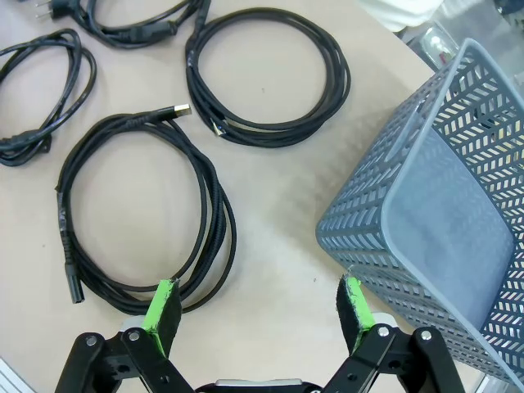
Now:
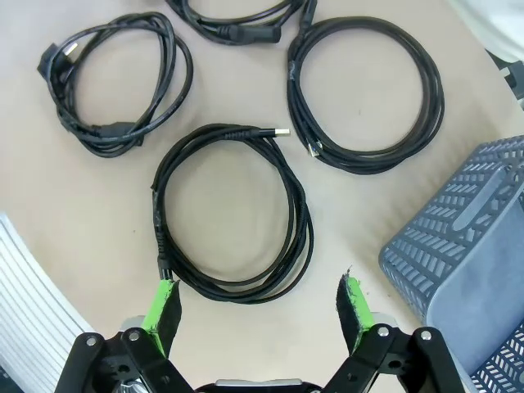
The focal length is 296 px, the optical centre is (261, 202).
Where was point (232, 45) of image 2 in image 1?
[134, 48]
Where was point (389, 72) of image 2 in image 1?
[287, 52]
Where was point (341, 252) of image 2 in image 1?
[271, 235]
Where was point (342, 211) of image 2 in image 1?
[262, 189]
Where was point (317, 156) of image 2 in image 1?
[224, 136]
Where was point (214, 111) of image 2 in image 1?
[117, 108]
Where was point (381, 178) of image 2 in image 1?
[299, 149]
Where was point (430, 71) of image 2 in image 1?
[329, 46]
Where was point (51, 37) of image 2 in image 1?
out of view
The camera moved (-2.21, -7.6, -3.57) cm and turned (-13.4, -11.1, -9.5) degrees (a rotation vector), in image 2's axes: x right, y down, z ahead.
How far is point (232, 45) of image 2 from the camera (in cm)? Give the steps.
In image 1: (134, 48)
Lens distortion: too large to triangulate
Depth by eye ≈ 26.5 cm
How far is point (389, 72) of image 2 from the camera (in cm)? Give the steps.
In image 1: (287, 52)
Lens distortion: too large to triangulate
Depth by eye ≈ 26.6 cm
